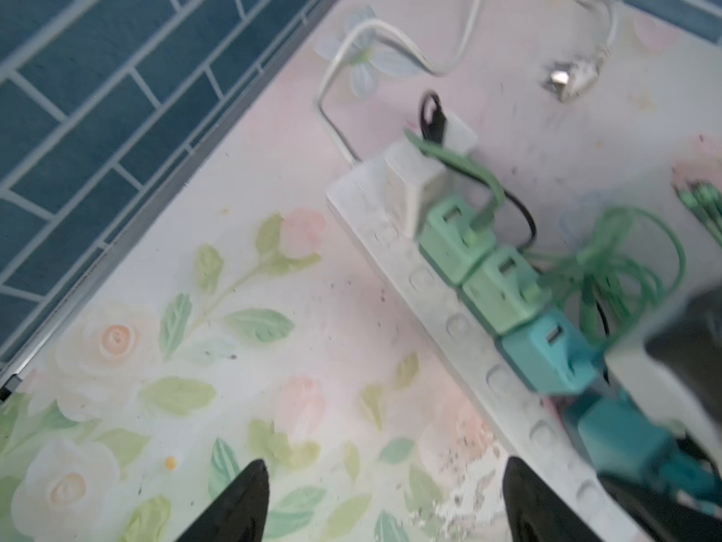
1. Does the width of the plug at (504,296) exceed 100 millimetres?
Nope
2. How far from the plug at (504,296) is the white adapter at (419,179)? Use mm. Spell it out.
Eighty-two millimetres
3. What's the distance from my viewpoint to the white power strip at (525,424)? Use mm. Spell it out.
Two hundred one millimetres
